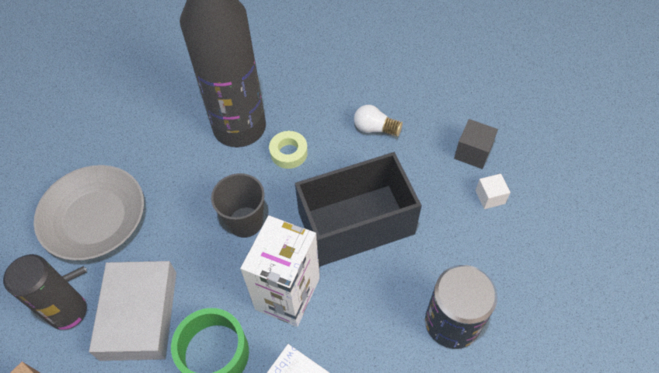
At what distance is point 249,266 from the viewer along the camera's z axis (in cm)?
70.7

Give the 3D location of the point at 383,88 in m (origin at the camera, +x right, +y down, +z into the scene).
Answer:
(0.091, -0.166, 1.027)

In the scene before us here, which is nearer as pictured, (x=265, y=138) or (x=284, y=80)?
(x=265, y=138)

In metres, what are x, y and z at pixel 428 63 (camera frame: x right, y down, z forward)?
(0.172, -0.214, 1.054)

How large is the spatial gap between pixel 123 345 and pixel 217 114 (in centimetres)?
34.9

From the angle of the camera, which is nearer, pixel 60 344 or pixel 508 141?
pixel 60 344

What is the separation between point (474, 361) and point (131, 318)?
446 mm

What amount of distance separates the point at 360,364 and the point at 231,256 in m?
0.237

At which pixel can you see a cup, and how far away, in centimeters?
(239, 203), 89.6 centimeters

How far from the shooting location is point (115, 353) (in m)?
0.766

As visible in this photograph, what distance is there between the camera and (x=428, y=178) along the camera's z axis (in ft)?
3.057

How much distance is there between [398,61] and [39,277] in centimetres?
66.0

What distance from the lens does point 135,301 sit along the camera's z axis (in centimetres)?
79.3

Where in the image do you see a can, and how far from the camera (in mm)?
(460, 306), 710 mm

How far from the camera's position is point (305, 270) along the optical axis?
74.4 cm

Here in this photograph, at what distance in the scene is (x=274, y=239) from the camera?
724mm

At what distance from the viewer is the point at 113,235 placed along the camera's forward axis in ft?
2.897

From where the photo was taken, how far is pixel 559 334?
802 mm

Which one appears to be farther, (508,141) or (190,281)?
(508,141)
